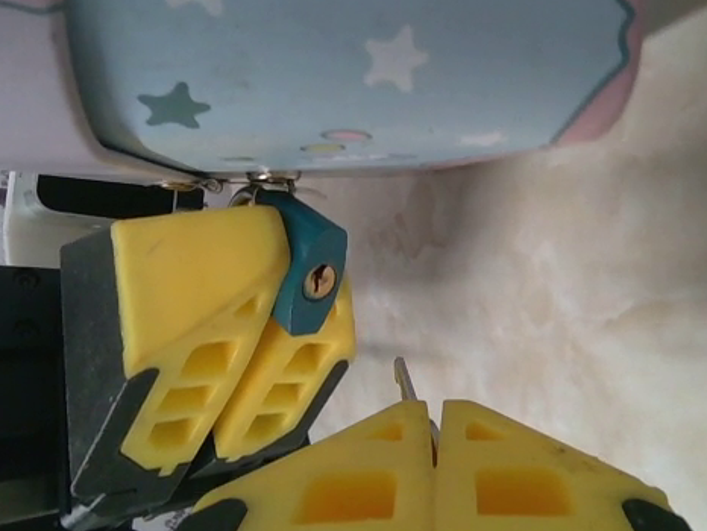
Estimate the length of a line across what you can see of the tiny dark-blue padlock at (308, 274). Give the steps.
True span ~ 2.8 cm
Edge pixels: (298, 200), (317, 329)
Apparent span = sqrt((317 - 298)**2 + (329 - 200)**2) = 130 px
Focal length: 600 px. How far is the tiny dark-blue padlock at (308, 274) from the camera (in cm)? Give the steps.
Distance = focal length * true span / apparent span = 600 * 2.8 / 130 = 12.9 cm
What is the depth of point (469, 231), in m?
0.192
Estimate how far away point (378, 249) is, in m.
0.268
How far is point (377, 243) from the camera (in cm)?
27.0
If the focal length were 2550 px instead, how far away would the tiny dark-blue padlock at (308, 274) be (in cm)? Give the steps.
Distance = focal length * true span / apparent span = 2550 * 2.8 / 130 = 54.9 cm
